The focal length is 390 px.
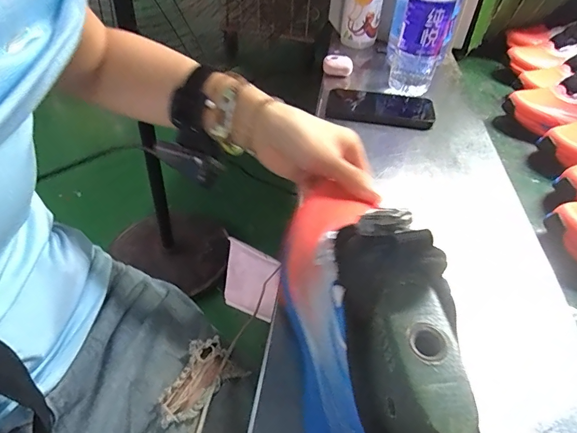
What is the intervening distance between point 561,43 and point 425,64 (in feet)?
1.120

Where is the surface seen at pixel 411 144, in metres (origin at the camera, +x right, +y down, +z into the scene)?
(0.156, -0.091, 0.492)

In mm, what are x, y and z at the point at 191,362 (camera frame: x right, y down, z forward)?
(-83, 125, 329)

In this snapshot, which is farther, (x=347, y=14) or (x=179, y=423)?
(x=347, y=14)

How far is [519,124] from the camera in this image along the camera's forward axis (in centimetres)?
58.3

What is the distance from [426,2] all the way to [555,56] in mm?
338

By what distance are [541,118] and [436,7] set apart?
0.226m

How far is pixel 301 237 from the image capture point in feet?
0.930

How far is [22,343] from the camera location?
0.278 m

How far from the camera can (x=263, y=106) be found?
32.1cm

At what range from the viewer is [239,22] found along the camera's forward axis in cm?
234.3

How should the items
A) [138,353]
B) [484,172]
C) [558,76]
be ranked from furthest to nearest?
[558,76] > [484,172] > [138,353]

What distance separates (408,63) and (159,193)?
0.793 metres

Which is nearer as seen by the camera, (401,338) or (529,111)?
(401,338)

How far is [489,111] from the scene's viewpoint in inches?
25.25

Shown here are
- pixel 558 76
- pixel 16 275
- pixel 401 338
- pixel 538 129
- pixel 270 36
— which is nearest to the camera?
pixel 401 338

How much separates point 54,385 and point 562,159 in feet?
2.034

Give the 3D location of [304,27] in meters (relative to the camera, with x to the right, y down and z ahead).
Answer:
(0.091, -1.055, 2.170)

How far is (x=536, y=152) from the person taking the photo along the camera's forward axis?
54.5 centimetres

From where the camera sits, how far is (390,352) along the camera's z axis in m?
0.164

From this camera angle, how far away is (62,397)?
29.1cm

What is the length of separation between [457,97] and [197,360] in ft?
1.770

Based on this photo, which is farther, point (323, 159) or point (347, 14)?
point (347, 14)
